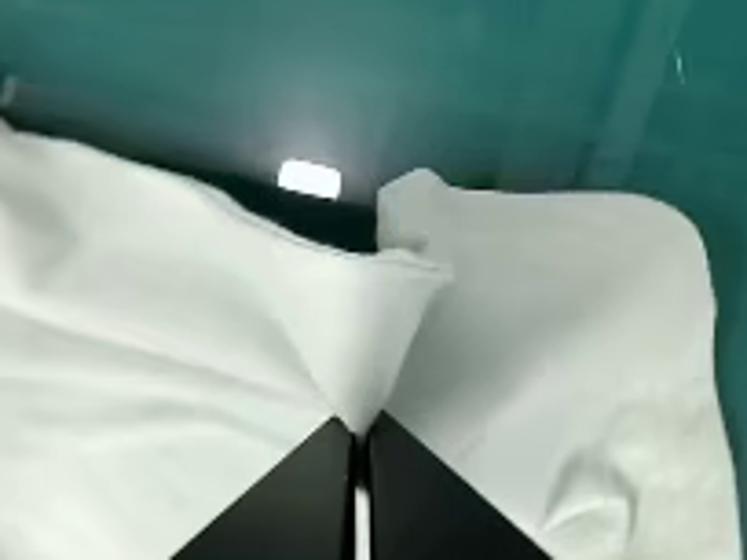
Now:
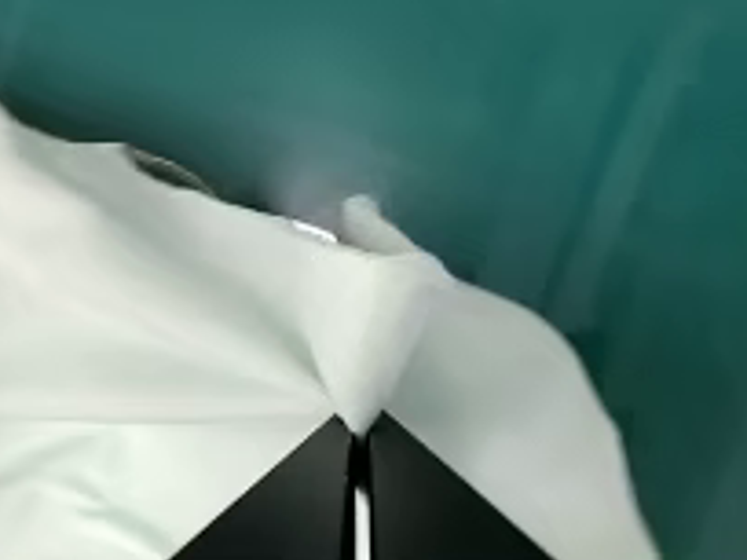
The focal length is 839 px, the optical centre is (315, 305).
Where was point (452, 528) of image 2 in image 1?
on the gripper
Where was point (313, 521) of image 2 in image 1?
on the gripper
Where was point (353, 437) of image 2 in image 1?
on the gripper
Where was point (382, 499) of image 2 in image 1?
on the gripper
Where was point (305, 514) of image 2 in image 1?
on the gripper
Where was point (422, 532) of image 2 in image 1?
on the gripper
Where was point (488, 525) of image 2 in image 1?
on the gripper
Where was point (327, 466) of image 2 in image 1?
on the gripper
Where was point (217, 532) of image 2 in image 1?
on the gripper
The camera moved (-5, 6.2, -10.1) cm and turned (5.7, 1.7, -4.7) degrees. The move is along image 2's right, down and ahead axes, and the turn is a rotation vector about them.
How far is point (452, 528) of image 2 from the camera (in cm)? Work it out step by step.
In image 1: it moves with the camera, so can't triangulate
Estimated depth ≈ 11.1 cm
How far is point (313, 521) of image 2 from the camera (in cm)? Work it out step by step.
In image 1: it moves with the camera, so can't triangulate
Estimated depth ≈ 11.5 cm
